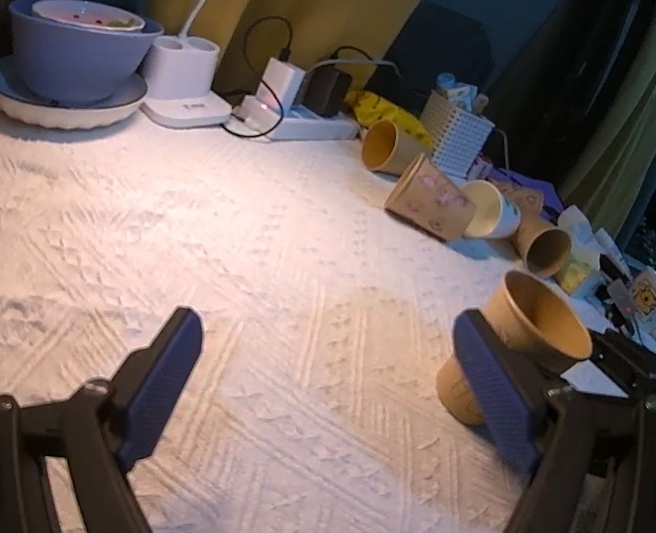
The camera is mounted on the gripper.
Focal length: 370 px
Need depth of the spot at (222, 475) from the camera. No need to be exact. 13 centimetres
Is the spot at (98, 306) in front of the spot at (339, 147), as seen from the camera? Yes
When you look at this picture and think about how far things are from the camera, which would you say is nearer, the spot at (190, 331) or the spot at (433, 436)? The spot at (190, 331)
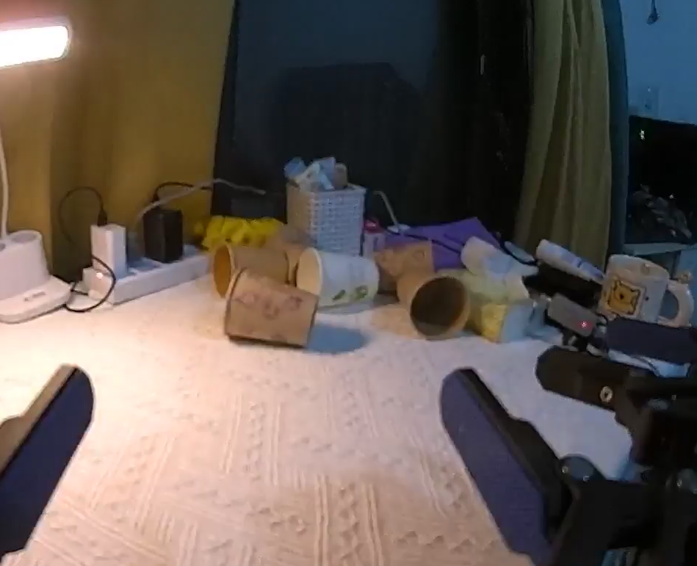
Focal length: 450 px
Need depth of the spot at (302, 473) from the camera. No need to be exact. 28 centimetres
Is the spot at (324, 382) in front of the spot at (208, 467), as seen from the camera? No
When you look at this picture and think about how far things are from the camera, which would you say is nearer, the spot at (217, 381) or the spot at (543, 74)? The spot at (217, 381)
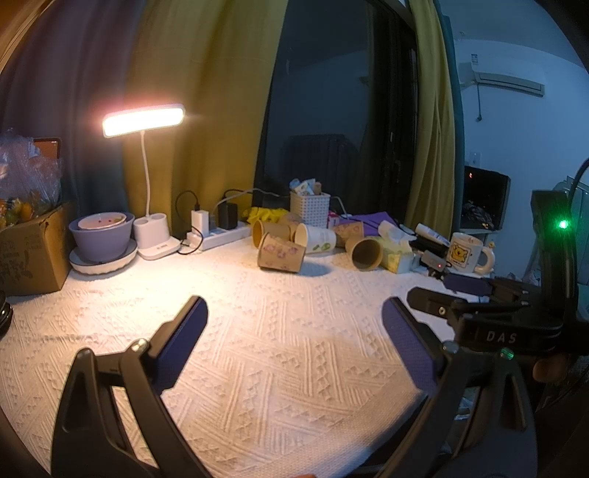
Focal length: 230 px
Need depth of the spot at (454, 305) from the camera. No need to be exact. 12 centimetres
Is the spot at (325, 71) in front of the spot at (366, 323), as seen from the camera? No
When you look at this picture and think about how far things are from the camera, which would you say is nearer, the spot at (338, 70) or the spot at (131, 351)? The spot at (131, 351)
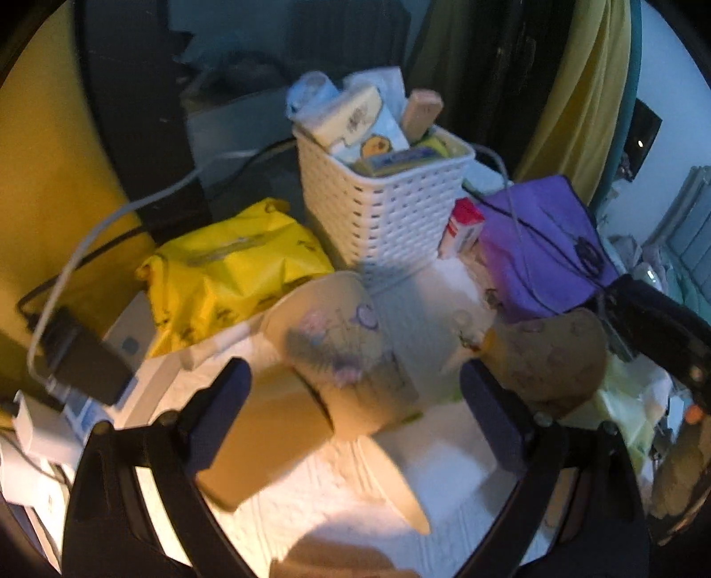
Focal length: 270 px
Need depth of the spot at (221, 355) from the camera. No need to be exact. 18 centimetres
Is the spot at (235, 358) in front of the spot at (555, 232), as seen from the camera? Yes
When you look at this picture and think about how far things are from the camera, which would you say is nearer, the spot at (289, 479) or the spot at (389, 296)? The spot at (289, 479)
